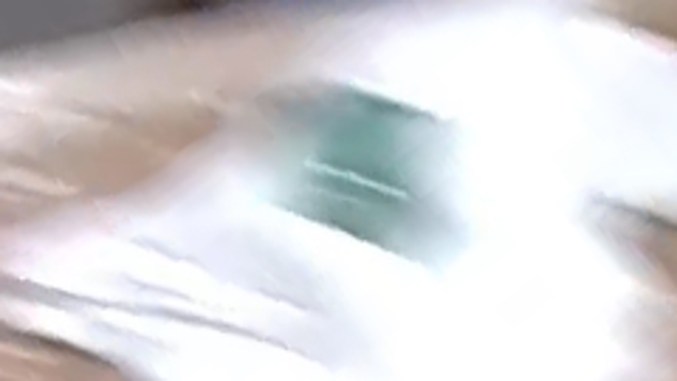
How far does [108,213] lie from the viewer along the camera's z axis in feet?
2.50

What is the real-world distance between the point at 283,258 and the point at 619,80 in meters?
0.22

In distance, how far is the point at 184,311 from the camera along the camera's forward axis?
749mm

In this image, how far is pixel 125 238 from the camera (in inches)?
29.87

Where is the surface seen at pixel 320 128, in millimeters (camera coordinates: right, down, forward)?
(-9, -29, 800)

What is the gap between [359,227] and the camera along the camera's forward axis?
758 mm

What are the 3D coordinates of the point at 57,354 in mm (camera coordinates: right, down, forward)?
(-122, 71, 733)

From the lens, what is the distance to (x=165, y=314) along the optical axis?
747 mm

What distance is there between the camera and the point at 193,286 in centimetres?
75.6

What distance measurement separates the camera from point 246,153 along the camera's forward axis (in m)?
0.81

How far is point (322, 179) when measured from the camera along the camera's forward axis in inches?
30.59

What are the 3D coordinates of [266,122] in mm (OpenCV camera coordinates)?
(-35, -33, 835)

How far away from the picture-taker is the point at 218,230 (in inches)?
30.39
